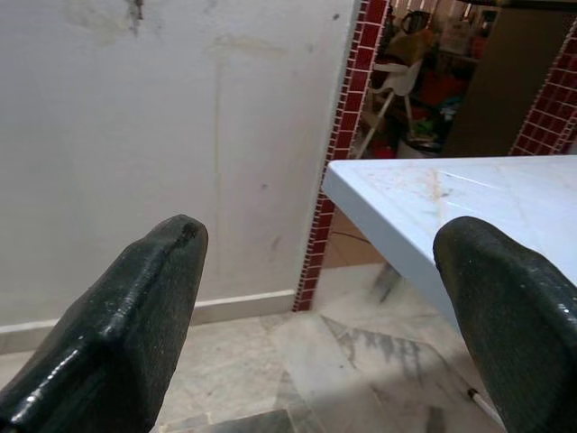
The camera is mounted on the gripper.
Question: Estimate the camera's range to the point at (509, 353). Measure in centimetres. Digits only.
Answer: 7.0

Question: Estimate the camera's range to the point at (290, 269). Measure in centimetres. Digits only.
Answer: 114.7

Question: Estimate the camera's range to the point at (44, 292). Measure in centimetres. Digits only.
Answer: 90.3

Question: Estimate the camera's range to the point at (100, 50). Measure in centimetres. Digits only.
Answer: 70.2

